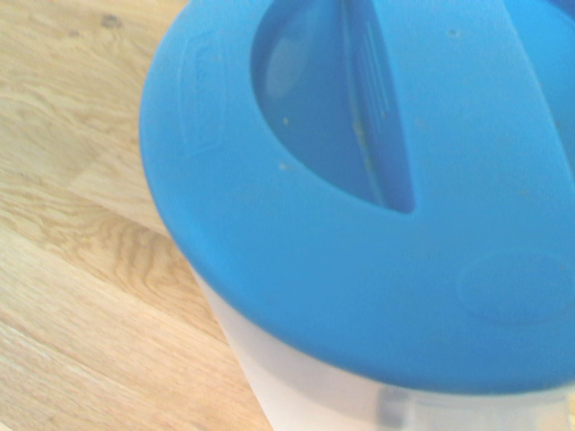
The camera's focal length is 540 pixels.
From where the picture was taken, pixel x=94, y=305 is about 39.9 cm away.
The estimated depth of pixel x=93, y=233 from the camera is 44.1 cm.
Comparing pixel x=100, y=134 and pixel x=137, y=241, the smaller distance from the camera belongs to pixel x=137, y=241.
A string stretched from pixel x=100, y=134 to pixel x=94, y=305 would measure 18.7 cm.
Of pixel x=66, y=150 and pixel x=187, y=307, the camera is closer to pixel x=187, y=307.
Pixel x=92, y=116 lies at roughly 53.1 cm from the camera.
